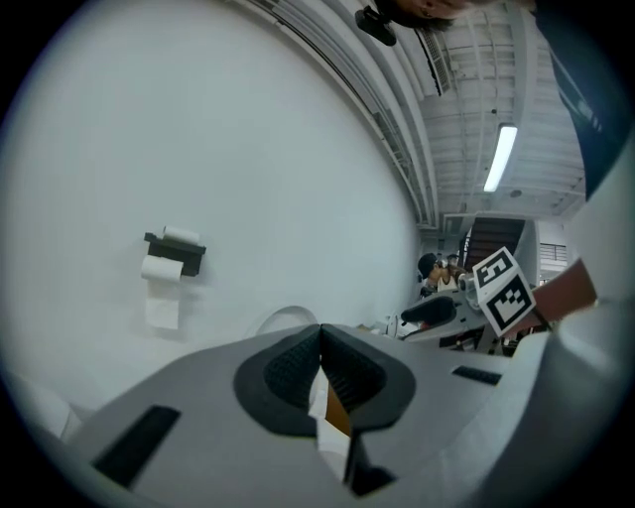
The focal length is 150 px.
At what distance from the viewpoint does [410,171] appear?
1675mm

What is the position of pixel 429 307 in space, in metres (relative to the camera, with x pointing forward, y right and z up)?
(0.223, 0.200, -0.097)

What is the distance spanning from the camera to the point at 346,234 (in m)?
0.985

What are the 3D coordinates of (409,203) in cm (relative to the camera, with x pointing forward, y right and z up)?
(233.8, 162.6, 86.5)

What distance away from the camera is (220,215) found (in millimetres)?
446

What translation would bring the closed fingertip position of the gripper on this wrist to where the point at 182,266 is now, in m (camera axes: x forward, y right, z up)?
(0.202, -0.359, 0.018)

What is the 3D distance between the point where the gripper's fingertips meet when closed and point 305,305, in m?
0.683

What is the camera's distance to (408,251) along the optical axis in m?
2.398

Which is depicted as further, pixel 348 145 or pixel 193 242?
pixel 348 145

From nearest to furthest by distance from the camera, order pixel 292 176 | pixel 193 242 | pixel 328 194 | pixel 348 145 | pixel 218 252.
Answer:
pixel 193 242 < pixel 218 252 < pixel 292 176 < pixel 328 194 < pixel 348 145

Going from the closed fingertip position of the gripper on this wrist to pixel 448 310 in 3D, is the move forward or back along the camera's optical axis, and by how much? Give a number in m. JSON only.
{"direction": "forward", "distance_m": 0.081}

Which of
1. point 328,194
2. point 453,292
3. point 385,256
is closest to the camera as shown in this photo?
point 453,292

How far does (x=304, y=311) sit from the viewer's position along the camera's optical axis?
0.515 m

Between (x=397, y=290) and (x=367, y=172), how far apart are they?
172.0 centimetres

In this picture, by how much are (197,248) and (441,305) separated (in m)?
0.560

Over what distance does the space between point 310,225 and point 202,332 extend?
64.3 centimetres

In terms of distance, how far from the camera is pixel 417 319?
236 mm

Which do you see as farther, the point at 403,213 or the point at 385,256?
the point at 403,213

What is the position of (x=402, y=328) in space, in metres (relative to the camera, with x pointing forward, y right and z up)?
(1.656, 1.095, -0.980)

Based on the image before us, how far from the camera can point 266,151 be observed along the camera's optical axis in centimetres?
53.2

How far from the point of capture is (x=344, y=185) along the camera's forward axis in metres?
0.937

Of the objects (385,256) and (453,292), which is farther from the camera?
(385,256)

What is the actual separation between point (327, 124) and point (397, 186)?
57.09 inches

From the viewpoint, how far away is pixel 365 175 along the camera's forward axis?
1140mm

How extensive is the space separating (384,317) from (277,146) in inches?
61.76

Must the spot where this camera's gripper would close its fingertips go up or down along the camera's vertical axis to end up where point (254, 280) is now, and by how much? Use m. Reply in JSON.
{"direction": "down", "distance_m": 0.054}

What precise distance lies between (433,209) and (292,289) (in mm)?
2928
